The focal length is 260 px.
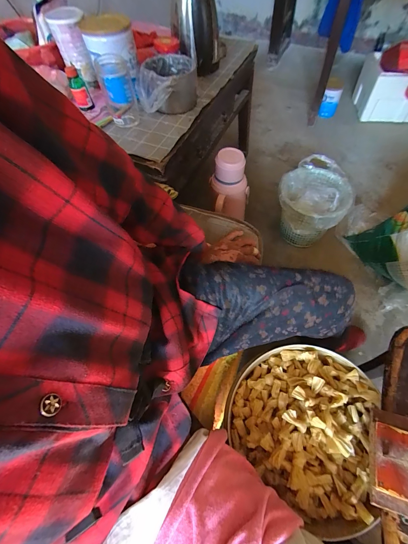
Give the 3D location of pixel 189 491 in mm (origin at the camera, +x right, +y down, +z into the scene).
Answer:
(-16, 286, 332)

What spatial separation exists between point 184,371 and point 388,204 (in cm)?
143.6

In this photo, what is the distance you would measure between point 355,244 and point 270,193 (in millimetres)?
483

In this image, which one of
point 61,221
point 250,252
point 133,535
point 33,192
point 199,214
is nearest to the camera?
point 33,192

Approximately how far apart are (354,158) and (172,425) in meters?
1.576

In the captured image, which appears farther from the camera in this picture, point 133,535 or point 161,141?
point 161,141

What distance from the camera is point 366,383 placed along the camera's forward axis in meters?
0.474

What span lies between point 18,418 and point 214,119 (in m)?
0.911

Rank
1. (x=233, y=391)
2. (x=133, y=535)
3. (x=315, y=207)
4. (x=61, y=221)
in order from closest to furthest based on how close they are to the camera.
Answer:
(x=61, y=221)
(x=133, y=535)
(x=233, y=391)
(x=315, y=207)

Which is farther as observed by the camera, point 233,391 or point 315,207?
point 315,207

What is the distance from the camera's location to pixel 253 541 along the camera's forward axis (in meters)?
0.295

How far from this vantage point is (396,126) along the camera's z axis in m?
1.458

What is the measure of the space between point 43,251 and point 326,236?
41.82 inches

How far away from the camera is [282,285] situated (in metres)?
0.424

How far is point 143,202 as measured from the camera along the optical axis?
0.399m

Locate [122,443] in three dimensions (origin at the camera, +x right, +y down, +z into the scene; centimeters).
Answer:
(-8.2, 18.0, 27.3)

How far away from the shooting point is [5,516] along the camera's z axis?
0.188 meters

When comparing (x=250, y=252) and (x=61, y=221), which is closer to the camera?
(x=61, y=221)

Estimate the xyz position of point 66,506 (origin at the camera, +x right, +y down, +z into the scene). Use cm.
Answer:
(-11.5, 20.0, 22.7)

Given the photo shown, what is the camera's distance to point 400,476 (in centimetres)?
31.7

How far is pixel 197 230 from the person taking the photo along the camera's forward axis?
0.487 meters

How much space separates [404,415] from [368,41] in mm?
2596

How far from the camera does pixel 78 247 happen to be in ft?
0.776
